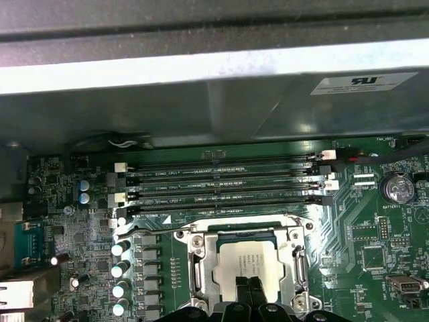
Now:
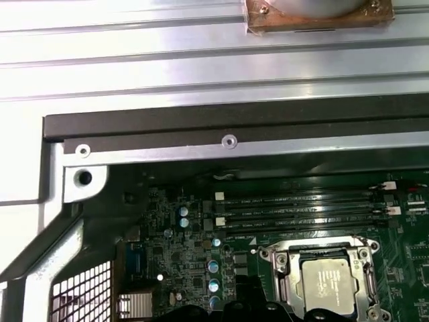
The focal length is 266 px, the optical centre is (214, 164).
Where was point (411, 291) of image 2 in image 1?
[349, 276]
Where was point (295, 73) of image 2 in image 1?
hidden
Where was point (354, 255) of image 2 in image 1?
[283, 236]
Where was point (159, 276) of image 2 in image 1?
[53, 260]
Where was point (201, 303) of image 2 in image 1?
[106, 289]
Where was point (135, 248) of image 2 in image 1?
[30, 228]
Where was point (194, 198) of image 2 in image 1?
[101, 170]
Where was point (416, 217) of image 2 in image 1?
[362, 192]
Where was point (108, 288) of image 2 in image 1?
out of view
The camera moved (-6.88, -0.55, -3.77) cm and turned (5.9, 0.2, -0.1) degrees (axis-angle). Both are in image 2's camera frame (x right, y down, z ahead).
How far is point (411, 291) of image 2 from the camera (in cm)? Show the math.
Same point in image 1: (349, 276)
Lens distortion: small
Without the rotation = (349, 276) rotated by (-5.9, -0.2, 0.1) degrees = (354, 310)
Parallax in x = 354 - 411 = -57 px
Pixels from centre = 354 - 214 = 140 px
Depth = (focal length * move right - pixels from centre * move ahead) / parallax = (266 * (-6.88) - 140 * (-3.77)) / (-57) = (-1830.08 - (-527.8)) / (-57) = -1302.28 / (-57) = 22.8 cm
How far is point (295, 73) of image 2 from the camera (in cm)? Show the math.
Same point in image 1: hidden, so can't triangulate
Depth by eye: about 28.1 cm
